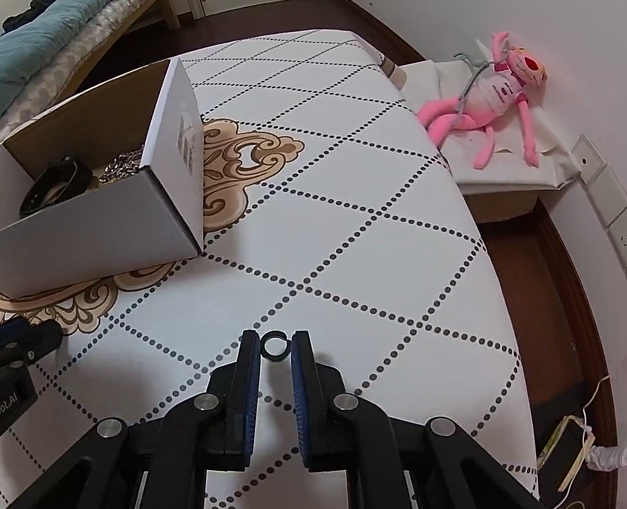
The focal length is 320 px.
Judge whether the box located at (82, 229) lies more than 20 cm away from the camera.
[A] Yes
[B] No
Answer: [B]
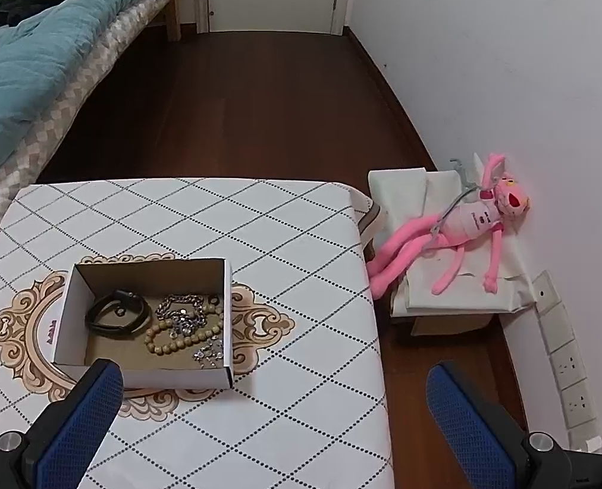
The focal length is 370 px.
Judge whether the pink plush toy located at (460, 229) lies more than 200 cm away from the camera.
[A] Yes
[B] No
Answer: [B]
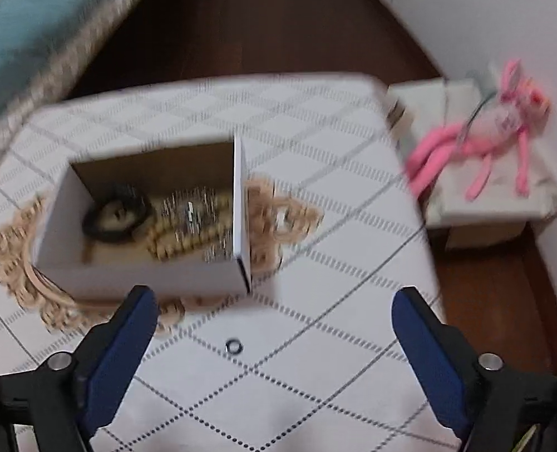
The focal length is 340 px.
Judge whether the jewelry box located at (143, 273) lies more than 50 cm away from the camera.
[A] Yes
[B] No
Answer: [B]
